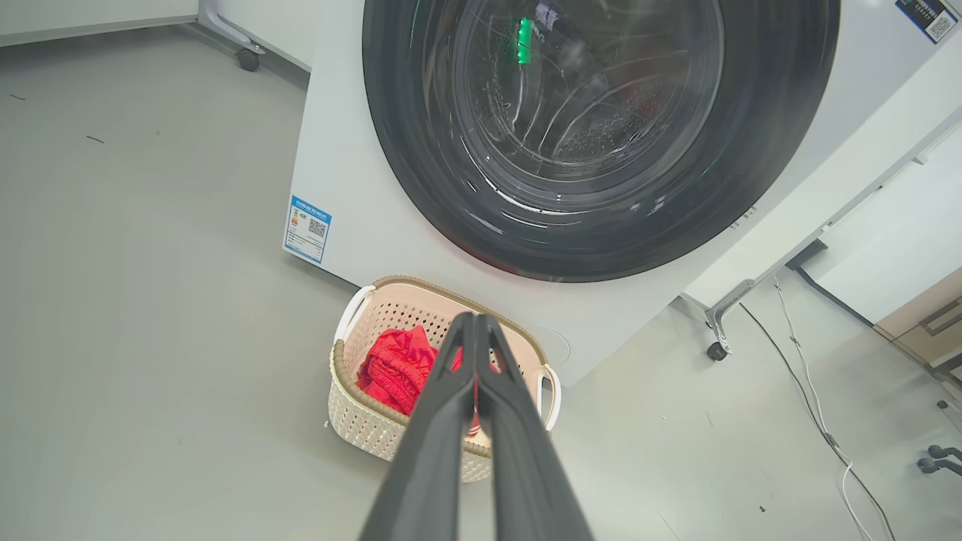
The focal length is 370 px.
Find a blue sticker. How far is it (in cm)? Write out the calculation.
Position in the image: (309, 220)
Opposite edges: (287, 225), (327, 235)
Span in the image = sqrt((327 - 287)**2 + (235 - 225)**2) = 41 px
True span ~ 6.8 cm
Distance from the camera = focal length * true span / span in the image = 370 * 6.8 / 41 = 61.4 cm
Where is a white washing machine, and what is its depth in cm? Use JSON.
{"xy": [556, 143], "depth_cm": 48.0}
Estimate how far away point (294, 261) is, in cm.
63.2
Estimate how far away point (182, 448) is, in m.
0.388
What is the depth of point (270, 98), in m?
0.909
